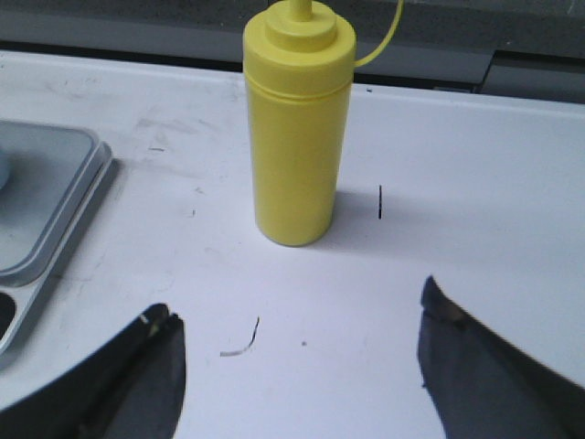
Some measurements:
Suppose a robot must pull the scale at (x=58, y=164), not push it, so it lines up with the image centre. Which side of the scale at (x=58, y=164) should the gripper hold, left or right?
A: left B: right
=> B
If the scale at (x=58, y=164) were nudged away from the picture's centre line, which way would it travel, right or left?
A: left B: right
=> A
